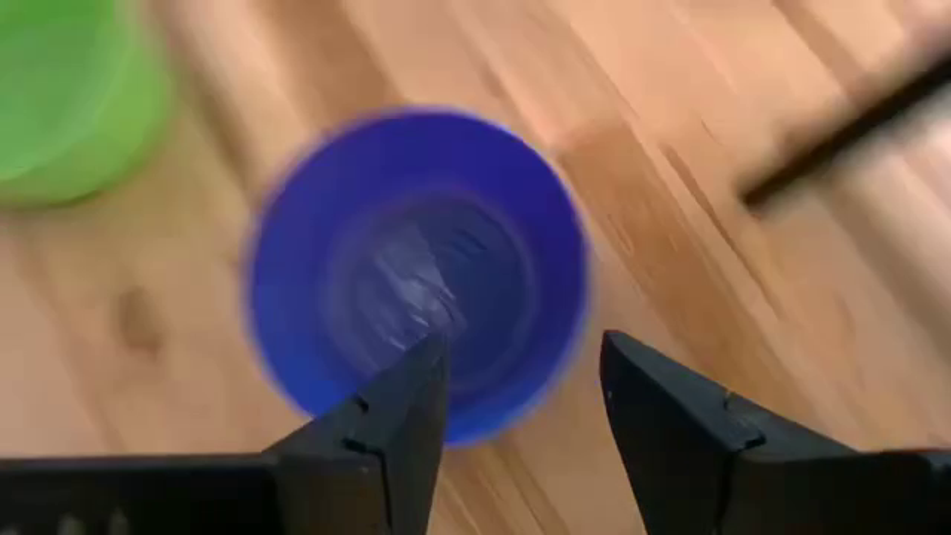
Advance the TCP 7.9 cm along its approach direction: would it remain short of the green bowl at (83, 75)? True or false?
True.
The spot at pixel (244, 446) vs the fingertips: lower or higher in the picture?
Lower.
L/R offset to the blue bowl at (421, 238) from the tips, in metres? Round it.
0.04 m left.
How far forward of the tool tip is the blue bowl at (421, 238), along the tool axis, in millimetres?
103 mm.
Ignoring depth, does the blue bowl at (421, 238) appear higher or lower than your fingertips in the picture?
Higher.
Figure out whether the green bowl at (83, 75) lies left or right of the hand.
Left.
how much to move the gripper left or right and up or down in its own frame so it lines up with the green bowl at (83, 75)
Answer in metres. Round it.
0.20 m left, 0.06 m up.
